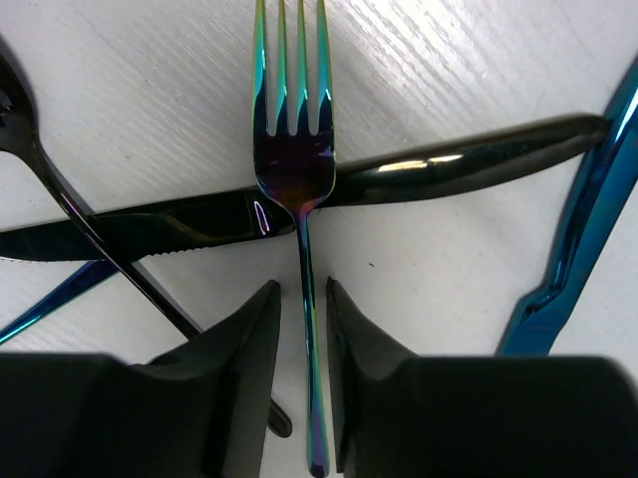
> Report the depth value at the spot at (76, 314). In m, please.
It's 0.152 m away.
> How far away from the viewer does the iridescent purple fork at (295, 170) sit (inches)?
4.7 in.
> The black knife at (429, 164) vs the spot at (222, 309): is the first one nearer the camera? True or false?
true
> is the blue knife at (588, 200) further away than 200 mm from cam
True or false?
false
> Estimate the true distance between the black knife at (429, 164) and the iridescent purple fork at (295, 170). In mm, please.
Best guess: 43 mm.
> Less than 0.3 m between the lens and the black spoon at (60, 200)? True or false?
true
